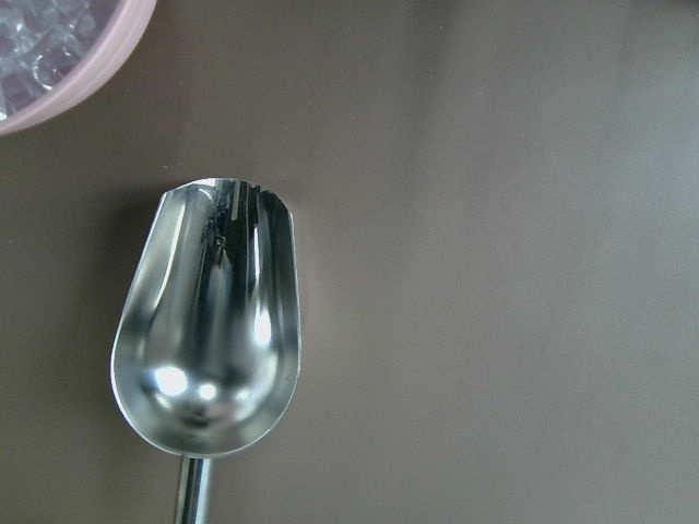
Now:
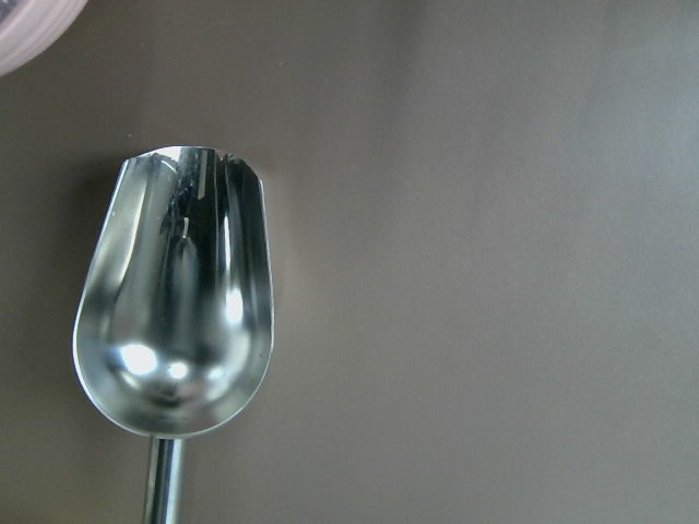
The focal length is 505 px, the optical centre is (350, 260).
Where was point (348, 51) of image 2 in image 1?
[375, 91]
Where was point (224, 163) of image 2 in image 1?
[256, 192]
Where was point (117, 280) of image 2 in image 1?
[153, 304]
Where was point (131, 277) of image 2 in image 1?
[166, 302]
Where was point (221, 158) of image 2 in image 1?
[253, 187]
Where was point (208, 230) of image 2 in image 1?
[238, 258]
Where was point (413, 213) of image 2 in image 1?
[433, 243]
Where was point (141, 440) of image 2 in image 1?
[169, 458]
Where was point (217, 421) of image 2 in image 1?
[245, 442]
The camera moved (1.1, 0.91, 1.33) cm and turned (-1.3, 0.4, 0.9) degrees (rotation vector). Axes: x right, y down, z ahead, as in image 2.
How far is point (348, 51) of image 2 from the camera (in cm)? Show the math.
Same point in image 1: (375, 91)
Lens distortion: small
Without the rotation = (375, 91) rotated by (1.3, -0.4, -0.9) degrees = (369, 78)
Parallax in y = 78 - 51 = 27 px
Pixels from centre = 78 - 260 = -182 px
Depth = (focal length * move down - pixels from centre * move ahead) / parallax = (505 * 0.91 - (-182) * 1.33) / 27 = (459.55 - (-242.06)) / 27 = 701.61 / 27 = 26.0 cm
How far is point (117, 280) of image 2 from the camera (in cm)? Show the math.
Same point in image 1: (153, 304)
Lens distortion: small
Without the rotation = (153, 304) rotated by (1.3, -0.4, -0.9) degrees = (150, 296)
Parallax in x = 150 - 117 = 33 px
Pixels from centre = 150 - 350 = -200 px
Depth = (focal length * move right - pixels from centre * move ahead) / parallax = (505 * 1.1 - (-200) * 1.33) / 33 = (555.5 - (-266)) / 33 = 821.5 / 33 = 24.9 cm
